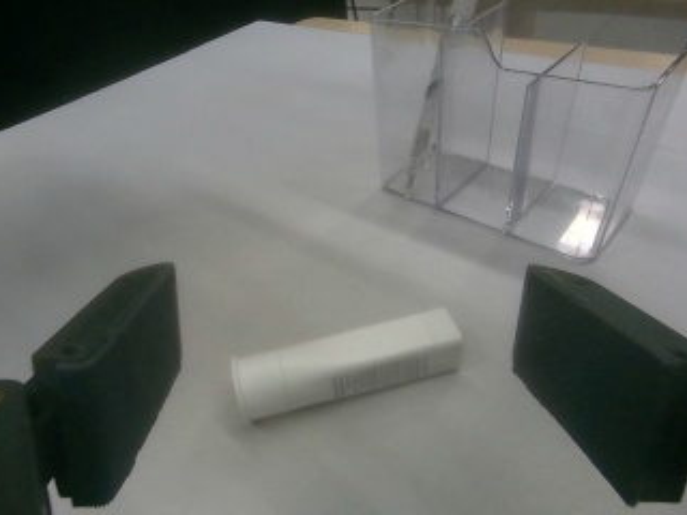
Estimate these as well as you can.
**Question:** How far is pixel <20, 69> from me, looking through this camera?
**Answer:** Depth: 861 mm.

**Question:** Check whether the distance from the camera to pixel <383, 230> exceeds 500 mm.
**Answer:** No

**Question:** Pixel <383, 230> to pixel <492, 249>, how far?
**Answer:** Just about 59 mm.

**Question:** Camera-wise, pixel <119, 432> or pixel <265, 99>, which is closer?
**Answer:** Pixel <119, 432> is closer to the camera.

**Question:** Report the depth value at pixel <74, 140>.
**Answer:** Pixel <74, 140> sits about 400 mm away.

